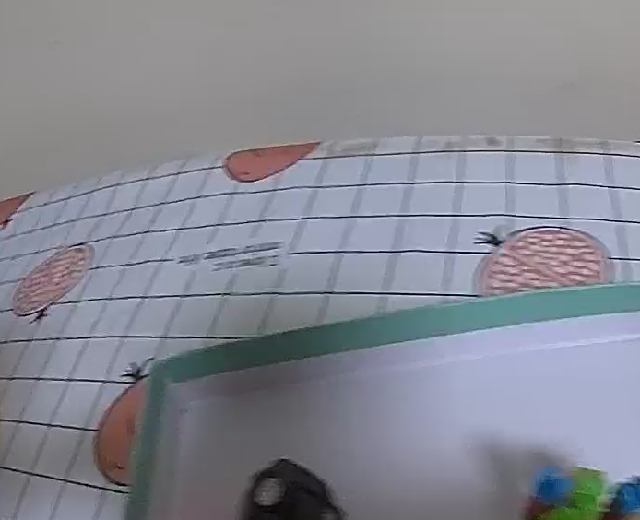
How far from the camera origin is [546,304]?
0.699 ft

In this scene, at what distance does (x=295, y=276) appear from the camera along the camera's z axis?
0.30 metres

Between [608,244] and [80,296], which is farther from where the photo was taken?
[80,296]

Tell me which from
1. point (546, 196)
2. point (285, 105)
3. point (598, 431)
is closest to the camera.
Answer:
point (598, 431)

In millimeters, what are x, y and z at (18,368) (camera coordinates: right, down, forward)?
(-194, 56, 324)

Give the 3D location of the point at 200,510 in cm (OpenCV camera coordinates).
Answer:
(-5.2, 9.9, 21.4)

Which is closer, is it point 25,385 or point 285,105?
point 25,385

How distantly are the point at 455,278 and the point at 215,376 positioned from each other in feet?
0.40

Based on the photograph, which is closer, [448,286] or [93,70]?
[448,286]

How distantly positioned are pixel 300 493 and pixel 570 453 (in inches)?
3.97

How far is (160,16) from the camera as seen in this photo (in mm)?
401

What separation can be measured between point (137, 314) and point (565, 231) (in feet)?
0.78

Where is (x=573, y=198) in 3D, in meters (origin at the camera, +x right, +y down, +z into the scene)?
(0.135, -0.039, 0.290)

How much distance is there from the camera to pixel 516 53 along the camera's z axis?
348mm

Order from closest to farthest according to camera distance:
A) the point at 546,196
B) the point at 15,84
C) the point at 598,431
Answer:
the point at 598,431 → the point at 546,196 → the point at 15,84

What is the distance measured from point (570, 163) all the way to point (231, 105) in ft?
0.82

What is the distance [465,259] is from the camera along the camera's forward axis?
276 millimetres

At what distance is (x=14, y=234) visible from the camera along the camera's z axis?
1.497 feet

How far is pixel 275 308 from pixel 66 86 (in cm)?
32.6

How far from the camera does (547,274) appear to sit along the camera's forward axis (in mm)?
256

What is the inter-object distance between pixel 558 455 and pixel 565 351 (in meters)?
0.05

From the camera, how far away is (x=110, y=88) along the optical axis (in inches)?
17.63

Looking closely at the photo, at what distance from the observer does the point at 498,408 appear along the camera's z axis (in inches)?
8.20
